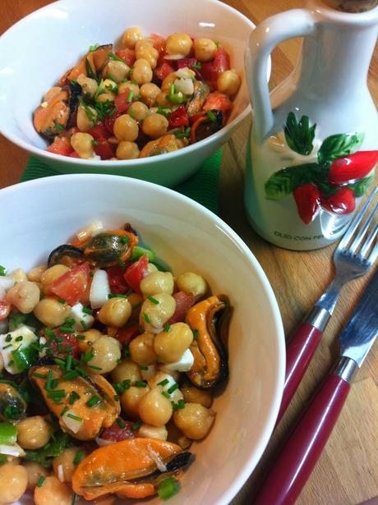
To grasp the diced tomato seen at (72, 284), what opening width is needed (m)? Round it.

0.01

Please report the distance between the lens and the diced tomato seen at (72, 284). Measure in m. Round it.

0.29

